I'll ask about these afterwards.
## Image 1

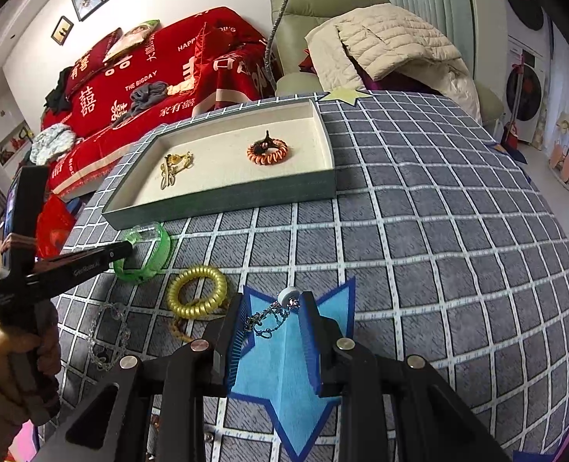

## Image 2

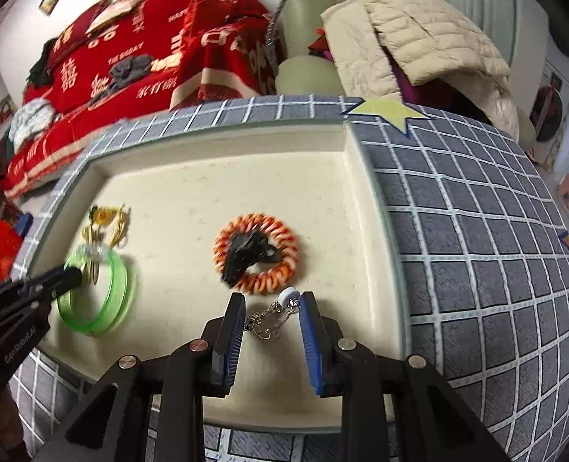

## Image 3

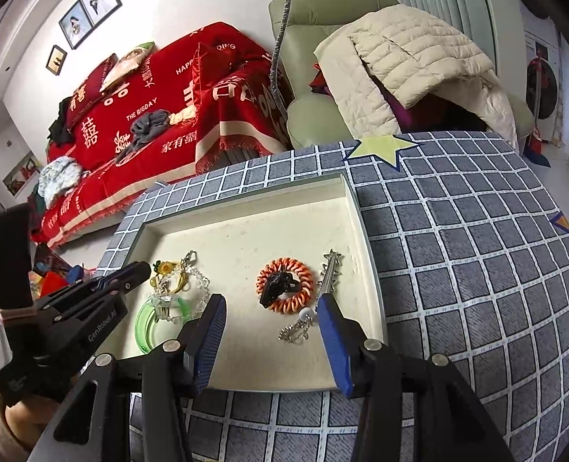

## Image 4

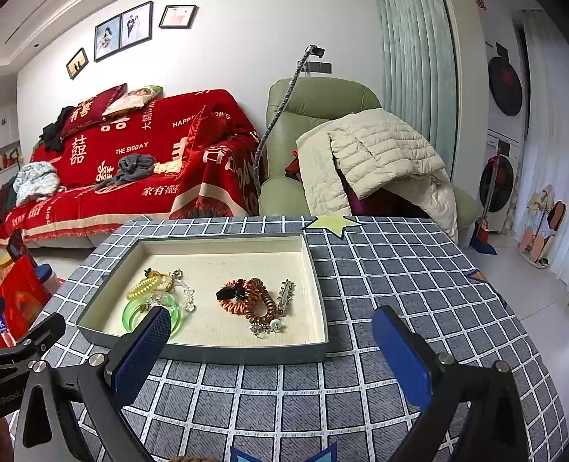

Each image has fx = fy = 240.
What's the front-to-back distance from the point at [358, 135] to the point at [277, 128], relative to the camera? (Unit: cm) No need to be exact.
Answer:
approx. 52 cm
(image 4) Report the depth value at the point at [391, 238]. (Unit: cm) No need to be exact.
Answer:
approx. 44 cm
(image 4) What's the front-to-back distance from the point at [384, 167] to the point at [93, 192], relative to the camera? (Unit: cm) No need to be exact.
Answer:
approx. 49 cm
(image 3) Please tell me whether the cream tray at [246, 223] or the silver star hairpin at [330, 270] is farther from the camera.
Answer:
the cream tray
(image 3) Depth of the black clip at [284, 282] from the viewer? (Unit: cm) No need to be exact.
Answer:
approx. 20 cm
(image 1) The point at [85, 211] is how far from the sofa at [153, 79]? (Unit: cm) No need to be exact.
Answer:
approx. 151 cm
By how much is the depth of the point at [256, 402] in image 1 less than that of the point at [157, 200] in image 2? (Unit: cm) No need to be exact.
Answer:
7 cm
